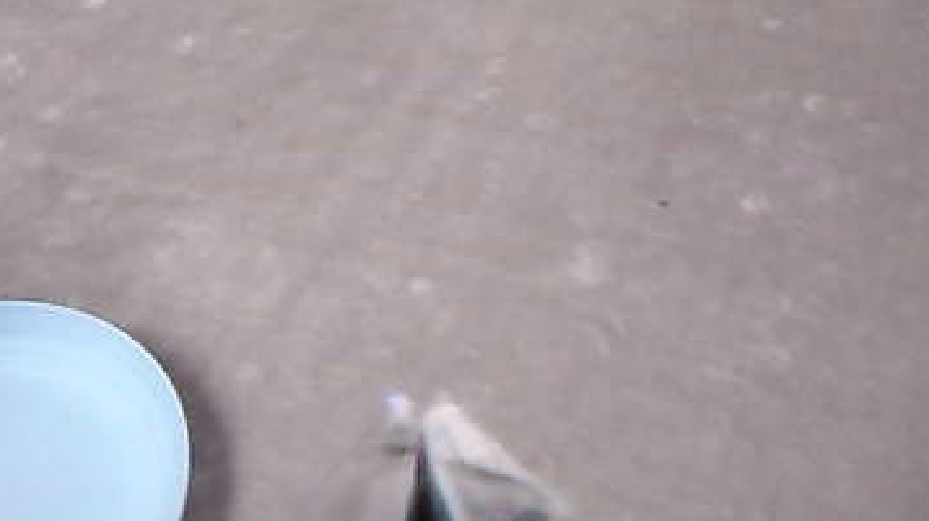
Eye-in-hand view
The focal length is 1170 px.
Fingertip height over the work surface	27.1 cm
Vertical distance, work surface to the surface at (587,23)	0.0 cm
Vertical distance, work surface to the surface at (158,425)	1.5 cm
